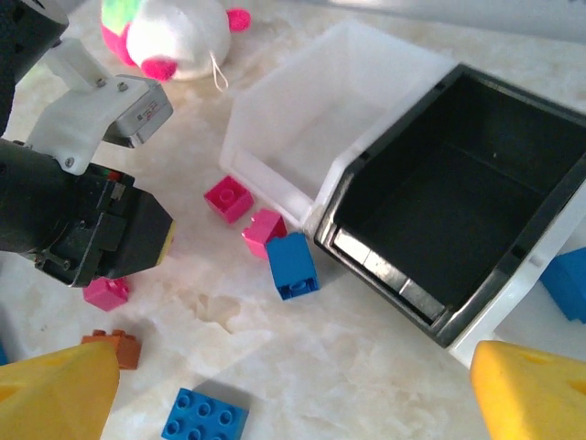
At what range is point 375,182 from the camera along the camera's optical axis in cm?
28.0

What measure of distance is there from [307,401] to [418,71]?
283mm

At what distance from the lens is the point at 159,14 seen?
1.293 feet

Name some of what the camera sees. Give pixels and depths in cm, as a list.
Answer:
- white tray (276,128): 35.6 cm
- black tray (385,267): 24.9 cm

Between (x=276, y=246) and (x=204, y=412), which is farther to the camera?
(x=276, y=246)

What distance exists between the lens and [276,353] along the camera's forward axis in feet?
0.889

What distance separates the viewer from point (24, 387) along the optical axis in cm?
6.8

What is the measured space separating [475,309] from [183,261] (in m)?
0.235

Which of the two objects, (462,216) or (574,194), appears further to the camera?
(462,216)

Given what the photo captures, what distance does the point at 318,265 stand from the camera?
30.2 centimetres

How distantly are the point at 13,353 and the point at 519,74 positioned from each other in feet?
1.814

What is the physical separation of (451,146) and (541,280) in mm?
142

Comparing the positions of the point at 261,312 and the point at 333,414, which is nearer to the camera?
the point at 333,414

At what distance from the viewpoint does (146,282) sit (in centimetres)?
31.7

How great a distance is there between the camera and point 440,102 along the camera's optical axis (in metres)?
0.280

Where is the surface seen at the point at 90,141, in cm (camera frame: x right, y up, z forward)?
(-11.2, 4.5, 19.8)

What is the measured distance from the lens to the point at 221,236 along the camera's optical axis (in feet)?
1.083

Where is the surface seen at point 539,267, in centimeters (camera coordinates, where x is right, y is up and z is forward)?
(13.6, -2.4, 19.7)
